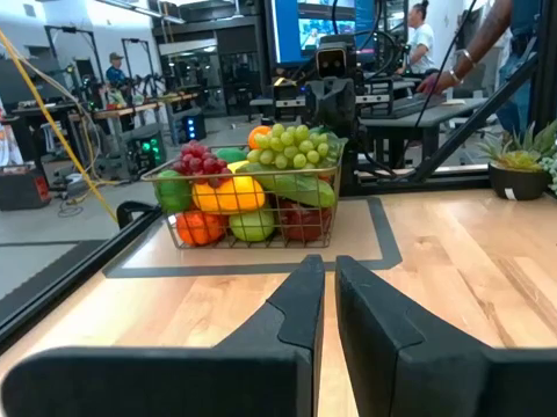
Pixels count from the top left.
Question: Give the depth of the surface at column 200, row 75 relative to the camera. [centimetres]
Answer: 527.7 centimetres

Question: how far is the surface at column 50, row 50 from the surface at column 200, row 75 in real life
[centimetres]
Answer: 176.3 centimetres

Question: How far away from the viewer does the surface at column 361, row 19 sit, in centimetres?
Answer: 168.0 centimetres

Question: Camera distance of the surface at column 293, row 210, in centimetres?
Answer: 53.0 centimetres

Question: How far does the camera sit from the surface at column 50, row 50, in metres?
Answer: 4.420 metres

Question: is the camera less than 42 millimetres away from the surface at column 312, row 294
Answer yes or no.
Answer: No

